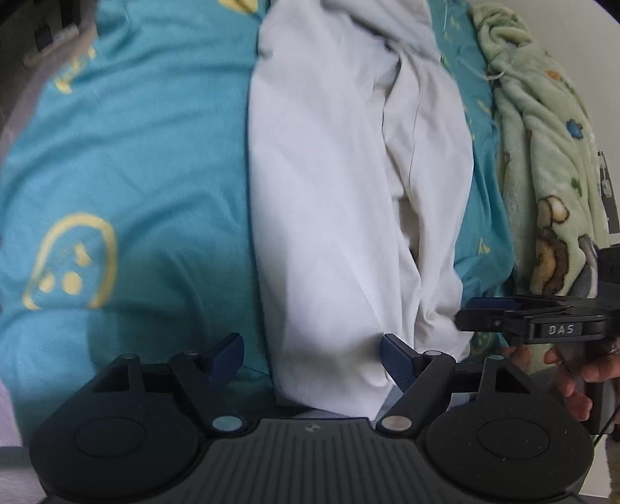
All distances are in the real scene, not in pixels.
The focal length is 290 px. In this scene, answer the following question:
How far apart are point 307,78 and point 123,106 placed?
0.136m

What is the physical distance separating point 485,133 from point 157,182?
51.6 centimetres

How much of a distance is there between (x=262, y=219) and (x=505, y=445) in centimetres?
16.1

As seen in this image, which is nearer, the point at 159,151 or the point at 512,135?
the point at 159,151

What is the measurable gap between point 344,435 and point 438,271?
20.8 cm

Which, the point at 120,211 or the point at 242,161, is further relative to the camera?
the point at 242,161

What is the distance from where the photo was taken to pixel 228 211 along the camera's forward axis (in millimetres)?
181

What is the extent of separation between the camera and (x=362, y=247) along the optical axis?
0.579 ft

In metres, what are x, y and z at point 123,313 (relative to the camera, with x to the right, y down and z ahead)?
(-0.112, 0.026, 0.143)

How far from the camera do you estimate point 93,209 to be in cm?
13.6

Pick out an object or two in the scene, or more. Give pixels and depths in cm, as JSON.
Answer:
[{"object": "teal bedsheet", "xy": [147, 175], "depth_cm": 15.4}]

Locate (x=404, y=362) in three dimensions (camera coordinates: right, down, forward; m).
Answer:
(0.037, 0.038, 0.111)

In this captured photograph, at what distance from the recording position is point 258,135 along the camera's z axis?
17.6 centimetres

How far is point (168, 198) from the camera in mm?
161

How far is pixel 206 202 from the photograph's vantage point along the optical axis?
17.3cm

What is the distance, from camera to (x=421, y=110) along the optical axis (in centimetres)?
25.5

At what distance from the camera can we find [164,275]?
158 millimetres
